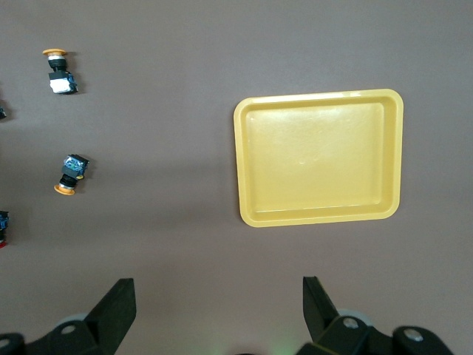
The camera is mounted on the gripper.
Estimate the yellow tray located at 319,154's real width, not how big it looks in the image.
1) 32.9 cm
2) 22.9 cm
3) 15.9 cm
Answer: 1)
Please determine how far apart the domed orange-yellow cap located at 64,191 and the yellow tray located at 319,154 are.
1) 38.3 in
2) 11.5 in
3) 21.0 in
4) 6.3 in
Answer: 3)
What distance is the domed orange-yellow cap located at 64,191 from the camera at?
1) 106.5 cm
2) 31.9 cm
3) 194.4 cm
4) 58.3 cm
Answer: 4)
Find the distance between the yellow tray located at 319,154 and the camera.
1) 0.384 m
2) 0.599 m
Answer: 2)
